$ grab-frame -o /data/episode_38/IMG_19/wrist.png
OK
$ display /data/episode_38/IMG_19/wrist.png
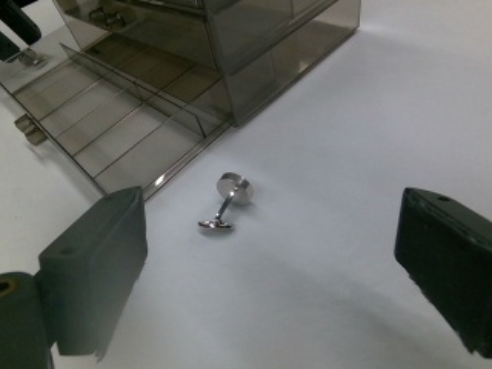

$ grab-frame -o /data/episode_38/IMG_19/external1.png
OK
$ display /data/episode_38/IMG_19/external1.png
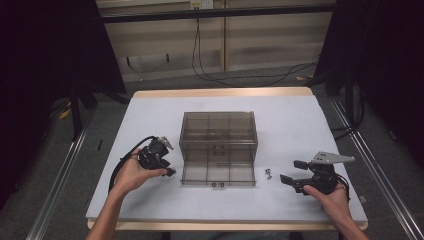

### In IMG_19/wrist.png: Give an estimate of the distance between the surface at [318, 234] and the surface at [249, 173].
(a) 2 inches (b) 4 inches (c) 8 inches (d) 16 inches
a

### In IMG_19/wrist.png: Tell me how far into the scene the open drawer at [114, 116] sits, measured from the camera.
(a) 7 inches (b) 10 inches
b

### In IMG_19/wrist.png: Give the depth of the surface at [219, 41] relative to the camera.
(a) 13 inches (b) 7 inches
b

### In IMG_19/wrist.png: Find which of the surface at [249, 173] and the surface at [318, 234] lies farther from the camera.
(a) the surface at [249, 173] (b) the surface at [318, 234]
a

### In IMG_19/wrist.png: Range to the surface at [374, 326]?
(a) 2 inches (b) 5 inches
b

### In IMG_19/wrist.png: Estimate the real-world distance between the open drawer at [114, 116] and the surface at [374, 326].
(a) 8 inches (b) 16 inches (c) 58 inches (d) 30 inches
a

